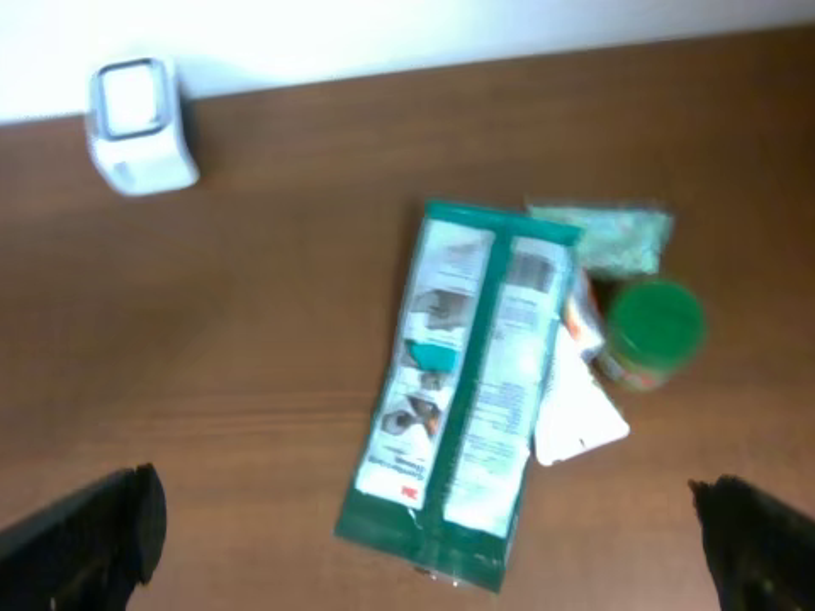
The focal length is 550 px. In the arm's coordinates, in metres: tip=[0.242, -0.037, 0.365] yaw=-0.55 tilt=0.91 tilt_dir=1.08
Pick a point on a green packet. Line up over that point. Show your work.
Green packet: at (430, 510)
Where the gripper would land: (455, 569)
Offset right in the image ≈ -0.018 m
Offset up in the image ≈ 0.043 m
Image right, in the arm's axes = (cos(yaw), sin(yaw)) = (cos(-0.55), sin(-0.55)) = (0.853, -0.523)
Image up, in the arm's axes = (-sin(yaw), cos(yaw)) = (0.523, 0.853)
Move = offset right × image right + offset up × image up = -0.018 × (0.853, -0.523) + 0.043 × (0.523, 0.853) = (0.007, 0.046) m
Target = tip + move = (0.242, -0.037) + (0.007, 0.046) = (0.249, 0.009) m
Distance to move = √(0.007² + 0.046²) = 0.047 m
Already lined up (within 0.02 m)? 0.047 ≥ 0.02, so no
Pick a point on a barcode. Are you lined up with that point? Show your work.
Barcode: at (532, 270)
Where the gripper would land: (455, 569)
Offset right in the image ≈ 0.070 m
Offset up in the image ≈ 0.224 m
Image right, in the arm's axes = (cos(yaw), sin(yaw)) = (cos(-0.55), sin(-0.55)) = (0.853, -0.523)
Image up, in the arm's axes = (-sin(yaw), cos(yaw)) = (0.523, 0.853)
Move = offset right × image right + offset up × image up = 0.070 × (0.853, -0.523) + 0.224 × (0.523, 0.853) = (0.177, 0.154) m
Target = tip + move = (0.242, -0.037) + (0.177, 0.154) = (0.419, 0.117) m
Distance to move = √(0.177² + 0.154²) = 0.235 m
Lined up (within 0.02 m)? 0.235 ≥ 0.02, so no
